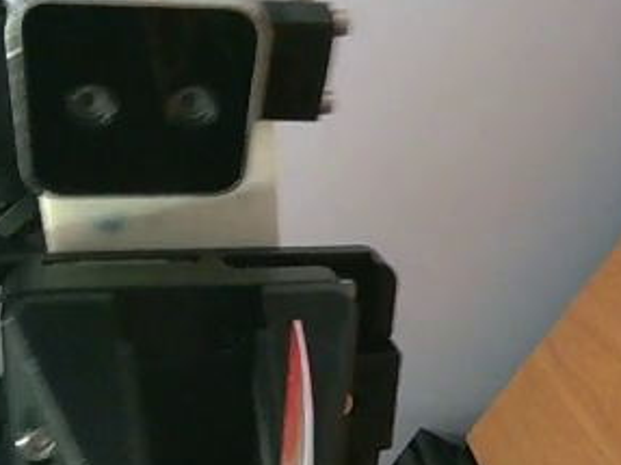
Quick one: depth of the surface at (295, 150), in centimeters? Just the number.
65.0
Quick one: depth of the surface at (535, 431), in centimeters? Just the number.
58.9
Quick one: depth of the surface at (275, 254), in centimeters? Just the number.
18.8
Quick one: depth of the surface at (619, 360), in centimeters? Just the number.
55.1
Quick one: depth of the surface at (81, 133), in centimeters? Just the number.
15.3
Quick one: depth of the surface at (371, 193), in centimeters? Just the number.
66.6
